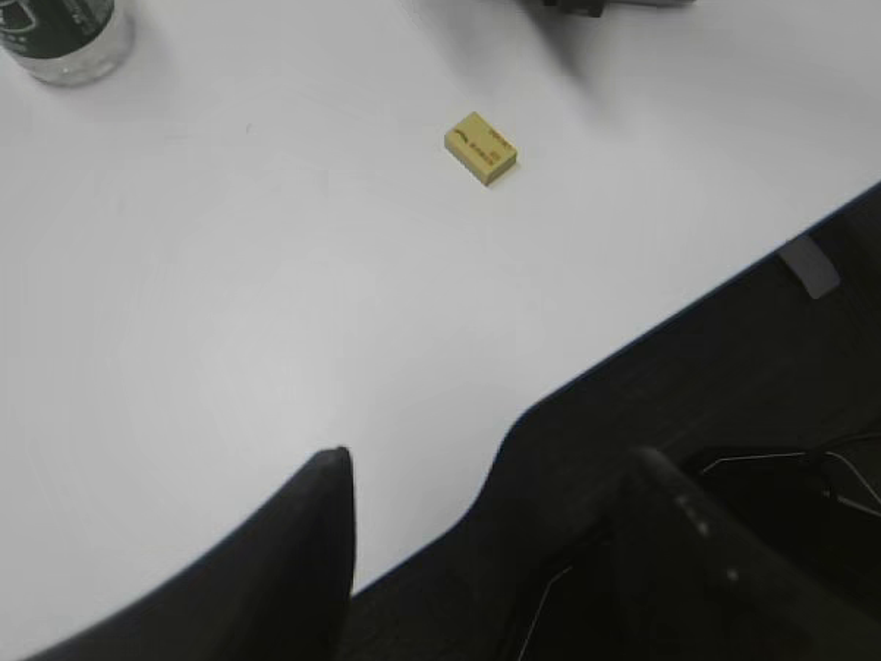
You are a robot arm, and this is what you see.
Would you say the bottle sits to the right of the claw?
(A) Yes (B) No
(B) No
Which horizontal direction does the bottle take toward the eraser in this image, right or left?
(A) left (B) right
(B) right
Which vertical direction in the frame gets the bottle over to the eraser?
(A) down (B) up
(A) down
